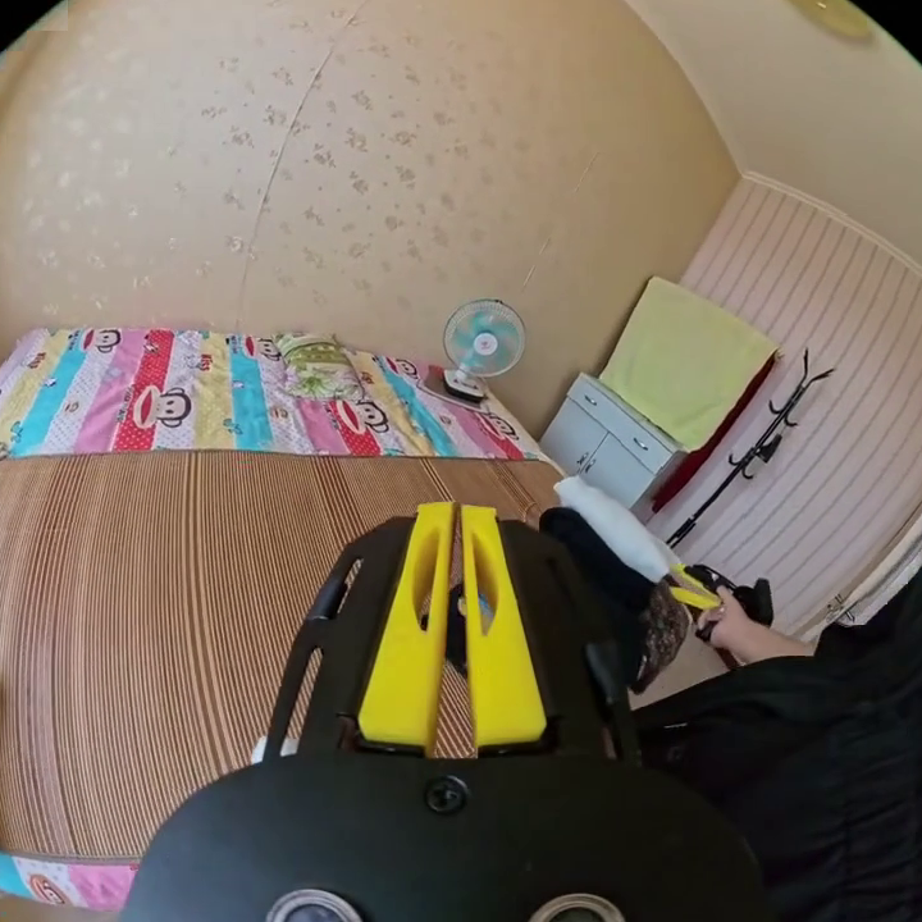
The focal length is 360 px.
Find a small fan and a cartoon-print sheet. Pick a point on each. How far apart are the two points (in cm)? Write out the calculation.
Small fan: pixel (480, 337), depth ≈ 169.2 cm
Cartoon-print sheet: pixel (241, 393), depth ≈ 108.5 cm
Offset across the image ≈ 98.3 cm
Depth offset = 169.2 - 108.5 = 60.7 cm
Distance = √(offset across the image² + depth offset²) = √(98.3² + 60.7²) = 115.5 cm
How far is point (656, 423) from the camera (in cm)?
243.7
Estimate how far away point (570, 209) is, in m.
1.632
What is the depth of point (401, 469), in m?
1.191
